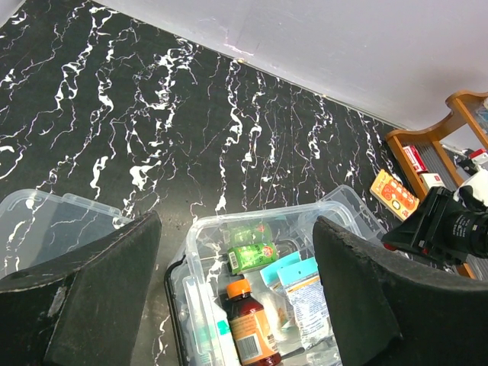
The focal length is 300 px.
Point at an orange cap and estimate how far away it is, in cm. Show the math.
Location: (241, 286)
Endpoints: (227, 291), (249, 284)
Apparent span = √((249 - 227)² + (291 - 284)²) = 23 px
True span ≈ 2.8 cm
Distance = focal length · true span / apparent span = 300 · 2.8 / 23 = 36.5 cm
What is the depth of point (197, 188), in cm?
44.7
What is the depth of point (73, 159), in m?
0.394
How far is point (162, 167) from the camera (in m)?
0.441
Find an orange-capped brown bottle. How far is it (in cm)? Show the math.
Location: (253, 337)
Endpoints: (232, 331), (266, 319)
Apparent span = √((266 - 232)² + (331 - 319)²) = 36 px
True span ≈ 4.2 cm
Distance = focal length · true span / apparent span = 300 · 4.2 / 36 = 35.0 cm
